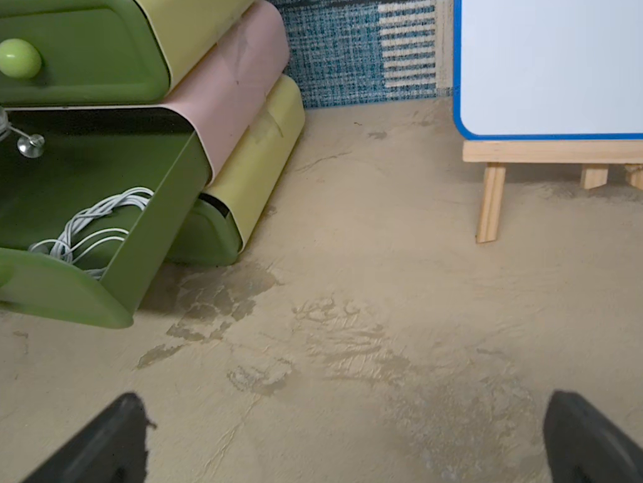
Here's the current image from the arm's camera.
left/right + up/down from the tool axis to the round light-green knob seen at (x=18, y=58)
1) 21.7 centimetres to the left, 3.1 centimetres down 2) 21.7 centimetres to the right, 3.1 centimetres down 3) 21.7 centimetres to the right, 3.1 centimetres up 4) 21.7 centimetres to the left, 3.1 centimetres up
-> 4) 21.7 centimetres to the left, 3.1 centimetres up
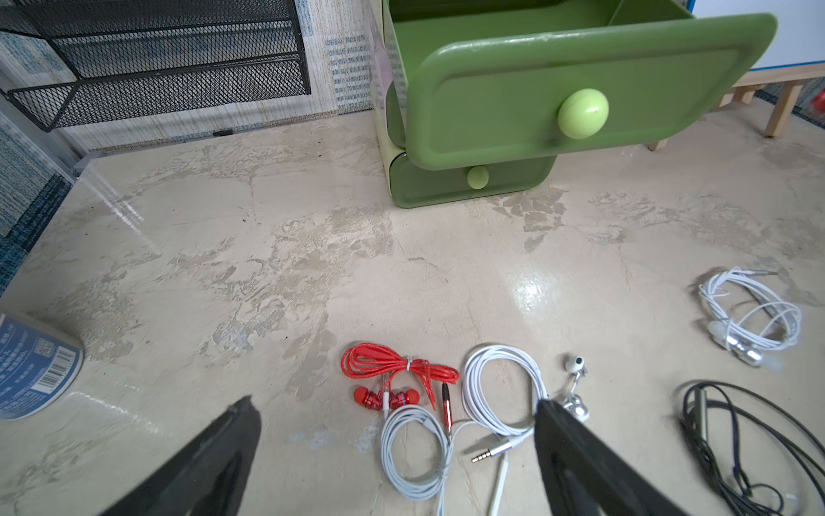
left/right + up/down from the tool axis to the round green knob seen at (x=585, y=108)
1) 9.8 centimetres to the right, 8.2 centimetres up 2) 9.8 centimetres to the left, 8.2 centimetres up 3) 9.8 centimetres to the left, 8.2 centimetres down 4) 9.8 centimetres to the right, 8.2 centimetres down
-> 1) 9.8 centimetres to the right, 8.2 centimetres up
